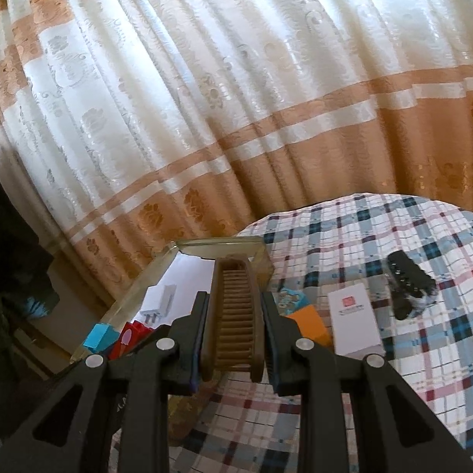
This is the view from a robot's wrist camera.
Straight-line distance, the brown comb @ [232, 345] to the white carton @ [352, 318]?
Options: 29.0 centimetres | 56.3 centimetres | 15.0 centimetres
15.0 centimetres
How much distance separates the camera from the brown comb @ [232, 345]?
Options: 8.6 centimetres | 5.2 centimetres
8.6 centimetres
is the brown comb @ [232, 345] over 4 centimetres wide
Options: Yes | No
No
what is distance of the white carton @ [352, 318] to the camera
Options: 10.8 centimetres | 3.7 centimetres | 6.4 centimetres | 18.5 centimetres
18.5 centimetres
